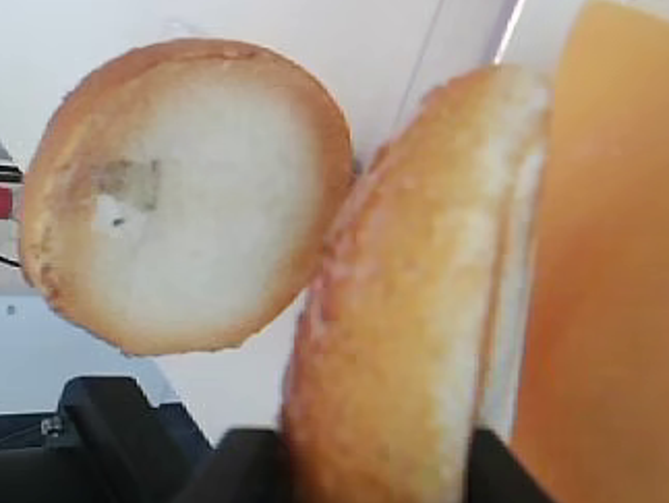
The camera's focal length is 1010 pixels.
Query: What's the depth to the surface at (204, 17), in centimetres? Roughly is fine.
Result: 41
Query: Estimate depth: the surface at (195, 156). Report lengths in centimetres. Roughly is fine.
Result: 27
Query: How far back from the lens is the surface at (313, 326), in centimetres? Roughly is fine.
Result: 11
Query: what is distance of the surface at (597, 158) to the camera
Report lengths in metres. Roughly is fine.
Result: 0.18
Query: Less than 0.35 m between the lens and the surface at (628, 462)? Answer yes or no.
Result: Yes
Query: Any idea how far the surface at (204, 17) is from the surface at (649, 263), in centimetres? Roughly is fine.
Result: 28
